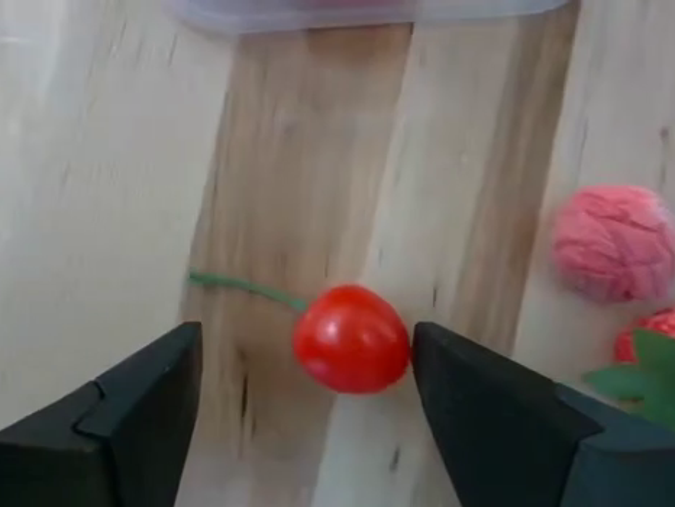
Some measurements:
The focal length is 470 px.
Input: Approach-axis distance from fingertips to the thin green stem near (207, 280), please. [cm]
Output: 1 cm
Input: In camera terms, does the TCP go up or down to point at the thin green stem near (207, 280)?
Output: up
Input: Operator question: is the thin green stem near (207, 280) on the right of the gripper?
Output: no
Input: Give me the range from the camera to the cherry tomato near (352, 349). [cm]
Output: 10 cm
